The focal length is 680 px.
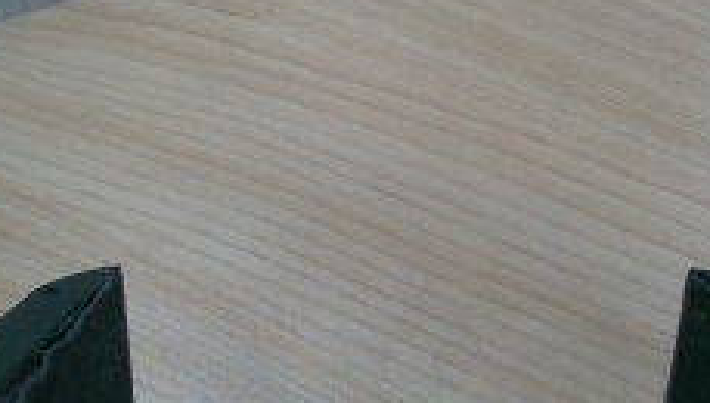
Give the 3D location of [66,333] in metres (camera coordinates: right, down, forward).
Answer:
(-0.033, 0.015, 0.076)

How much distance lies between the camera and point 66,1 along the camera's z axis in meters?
0.214

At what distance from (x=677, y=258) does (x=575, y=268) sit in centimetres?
2.6

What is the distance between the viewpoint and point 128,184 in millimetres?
168

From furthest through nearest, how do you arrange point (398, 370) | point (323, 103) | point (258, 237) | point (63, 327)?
1. point (323, 103)
2. point (258, 237)
3. point (398, 370)
4. point (63, 327)

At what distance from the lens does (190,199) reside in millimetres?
166

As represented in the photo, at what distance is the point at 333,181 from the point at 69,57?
8.9 centimetres

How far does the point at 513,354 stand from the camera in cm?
14.4

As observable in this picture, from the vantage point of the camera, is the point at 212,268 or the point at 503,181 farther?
the point at 503,181

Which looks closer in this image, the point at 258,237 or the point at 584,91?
the point at 258,237

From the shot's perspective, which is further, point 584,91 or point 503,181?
point 584,91

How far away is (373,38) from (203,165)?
0.070 metres

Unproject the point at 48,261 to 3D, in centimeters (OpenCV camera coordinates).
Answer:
(-7.1, 1.4, 15.2)

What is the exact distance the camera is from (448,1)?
224mm

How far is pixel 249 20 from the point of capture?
8.39 inches

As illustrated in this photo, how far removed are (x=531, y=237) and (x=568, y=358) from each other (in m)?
0.033

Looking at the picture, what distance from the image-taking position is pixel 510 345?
0.476 feet

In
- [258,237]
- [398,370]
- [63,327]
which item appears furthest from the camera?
[258,237]

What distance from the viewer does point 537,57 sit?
0.683 ft

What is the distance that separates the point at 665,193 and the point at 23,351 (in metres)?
0.158

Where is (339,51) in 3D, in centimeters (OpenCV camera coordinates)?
(-0.5, -4.5, 20.6)

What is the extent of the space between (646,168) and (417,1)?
0.090 meters

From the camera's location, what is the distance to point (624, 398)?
5.44 inches
